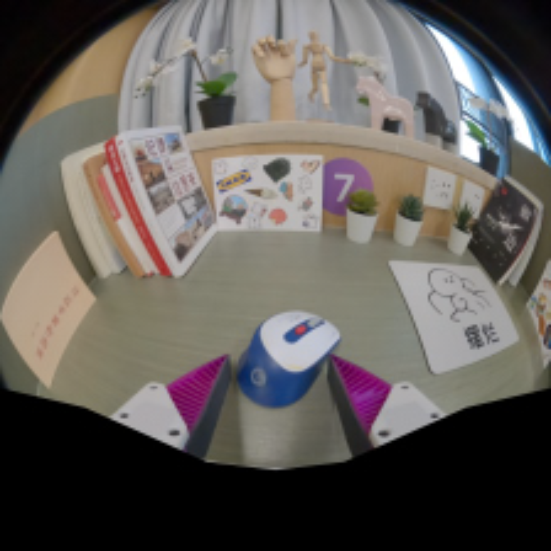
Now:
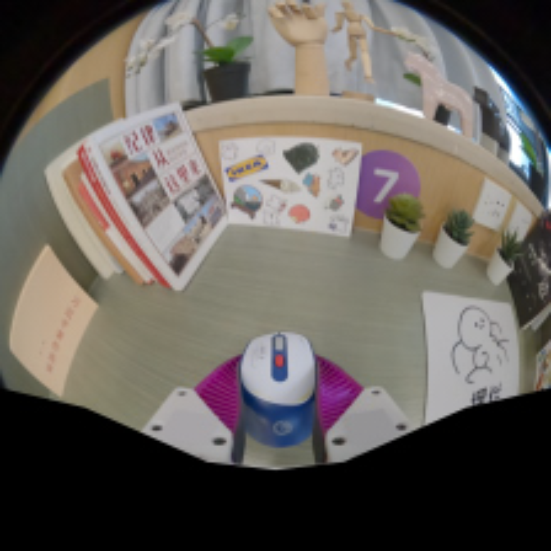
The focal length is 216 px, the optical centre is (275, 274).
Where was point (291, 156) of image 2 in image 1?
[269, 169]
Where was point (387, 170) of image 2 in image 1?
[344, 174]
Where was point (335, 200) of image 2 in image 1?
[306, 202]
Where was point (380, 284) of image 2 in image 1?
[350, 258]
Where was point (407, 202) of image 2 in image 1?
[363, 193]
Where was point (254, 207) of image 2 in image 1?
[240, 214]
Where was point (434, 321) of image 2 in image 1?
[404, 278]
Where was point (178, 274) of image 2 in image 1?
[180, 260]
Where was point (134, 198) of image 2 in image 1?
[151, 189]
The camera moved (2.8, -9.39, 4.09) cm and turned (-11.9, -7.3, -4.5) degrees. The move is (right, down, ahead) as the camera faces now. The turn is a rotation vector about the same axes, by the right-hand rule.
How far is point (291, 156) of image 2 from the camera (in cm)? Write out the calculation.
Same point in image 1: (269, 169)
Lens distortion: too large to triangulate
Depth by eye ≈ 26.9 cm
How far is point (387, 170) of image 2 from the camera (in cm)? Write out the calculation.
Same point in image 1: (344, 174)
Lens distortion: too large to triangulate
Depth by eye ≈ 24.8 cm
